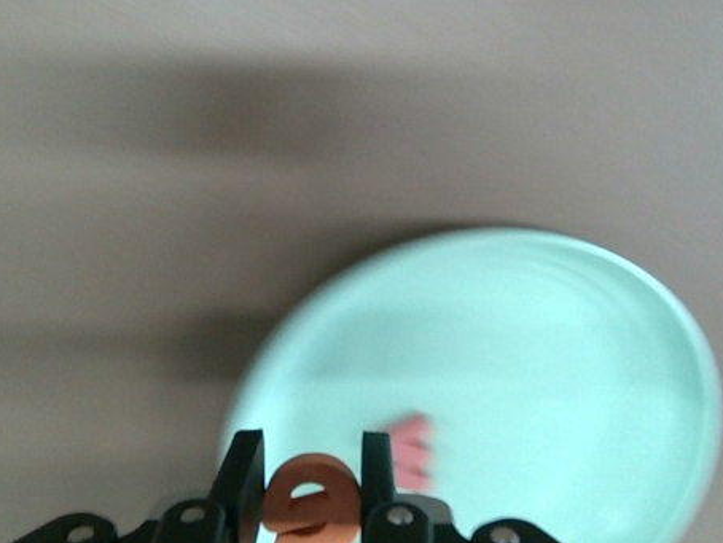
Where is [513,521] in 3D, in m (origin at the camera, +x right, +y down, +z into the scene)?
(0.028, 0.046, 0.114)

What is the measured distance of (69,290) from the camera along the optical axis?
23.0 cm

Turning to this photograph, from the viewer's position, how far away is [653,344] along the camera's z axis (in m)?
0.254

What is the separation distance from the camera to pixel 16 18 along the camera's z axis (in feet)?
0.646

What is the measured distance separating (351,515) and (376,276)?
0.095 meters

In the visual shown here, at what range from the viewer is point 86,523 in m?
0.115

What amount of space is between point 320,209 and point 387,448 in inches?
4.22

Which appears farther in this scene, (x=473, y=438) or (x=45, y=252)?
(x=473, y=438)

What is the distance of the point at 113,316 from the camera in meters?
0.235

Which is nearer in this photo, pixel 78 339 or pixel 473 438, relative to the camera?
pixel 78 339

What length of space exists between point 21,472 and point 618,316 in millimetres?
252

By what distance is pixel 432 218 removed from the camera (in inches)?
9.41

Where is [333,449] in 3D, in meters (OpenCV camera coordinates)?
(-0.012, 0.074, 0.261)

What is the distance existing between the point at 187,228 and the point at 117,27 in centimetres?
7.3

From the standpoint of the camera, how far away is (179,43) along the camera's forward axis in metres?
0.206

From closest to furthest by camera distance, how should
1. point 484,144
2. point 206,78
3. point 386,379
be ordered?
point 206,78, point 484,144, point 386,379

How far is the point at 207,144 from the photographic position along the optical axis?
21.9 centimetres

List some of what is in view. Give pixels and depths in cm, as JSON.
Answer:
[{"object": "green plate", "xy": [609, 387], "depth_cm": 26.8}, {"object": "round pale mint-green plate", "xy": [609, 338], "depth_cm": 25.8}]
